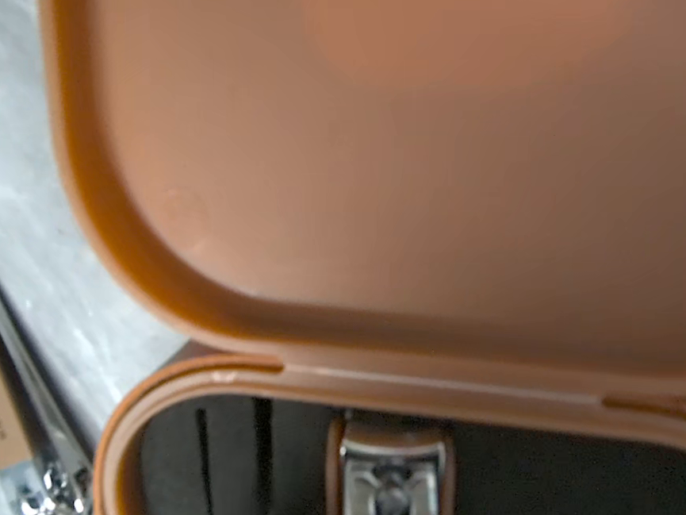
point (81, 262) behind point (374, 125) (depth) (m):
0.022
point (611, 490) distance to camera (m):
0.076
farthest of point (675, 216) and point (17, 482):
point (17, 482)
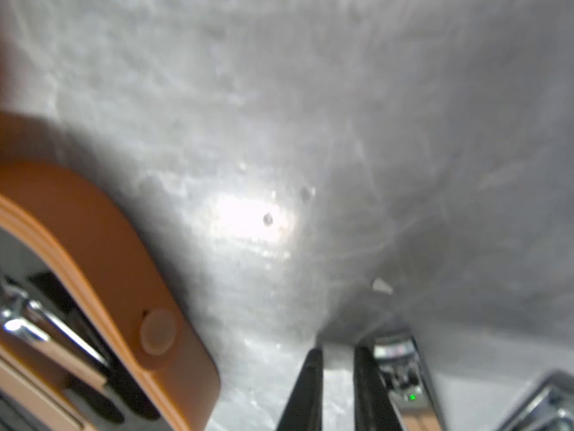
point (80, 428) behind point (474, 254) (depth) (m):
0.046
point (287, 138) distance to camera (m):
0.071
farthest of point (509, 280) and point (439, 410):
point (439, 410)
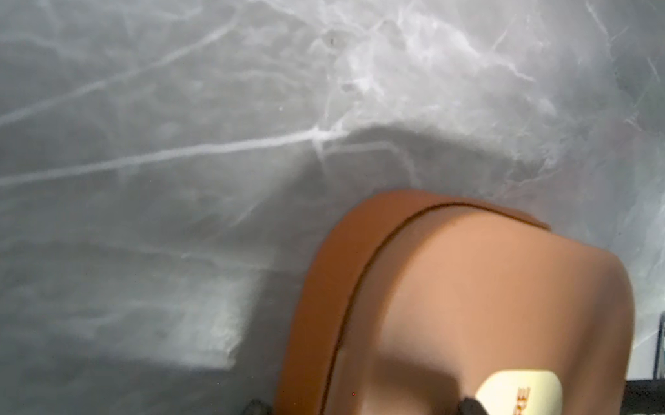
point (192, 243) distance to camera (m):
0.078
